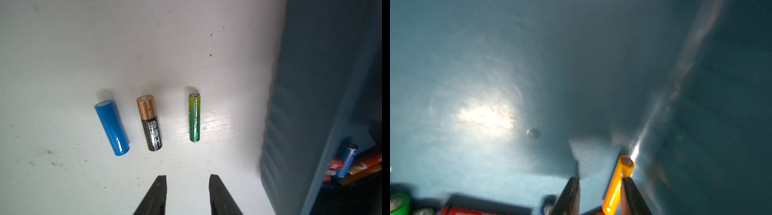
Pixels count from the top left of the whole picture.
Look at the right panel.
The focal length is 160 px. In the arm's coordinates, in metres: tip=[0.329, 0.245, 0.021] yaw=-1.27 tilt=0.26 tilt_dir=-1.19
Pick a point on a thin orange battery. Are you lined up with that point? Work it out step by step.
Thin orange battery: pixel (616, 187)
Where the gripper would land: (594, 174)
Error right in the picture: about 0.013 m
Error up in the picture: about -0.006 m
Picture right, in the arm's axes = (cos(yaw), sin(yaw)) = (cos(-1.27), sin(-1.27)) = (0.296, -0.955)
Picture up, in the arm's axes = (-sin(yaw), cos(yaw)) = (0.955, 0.296)
Move = error right * picture right + error up * picture up = 0.013 * (0.296, -0.955) + (-0.006) * (0.955, 0.296) = (-0.002, -0.014) m
New position = tip + move = (0.329, 0.245) + (-0.002, -0.014) = (0.327, 0.231) m
Length of the move = sqrt((-0.002)^2 + (-0.014)^2) = 0.014 m
Lined up (within 0.02 m)? 0.014 < 0.02, so yes
